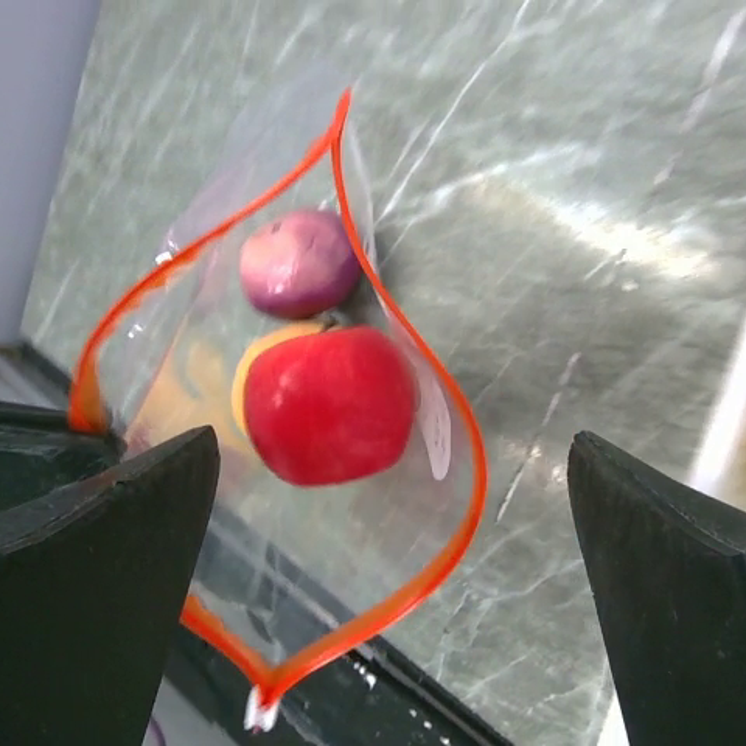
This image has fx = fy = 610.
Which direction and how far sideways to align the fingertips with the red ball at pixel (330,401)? 2.8 centimeters left.
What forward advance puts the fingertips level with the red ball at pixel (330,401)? ~6.8 centimeters.
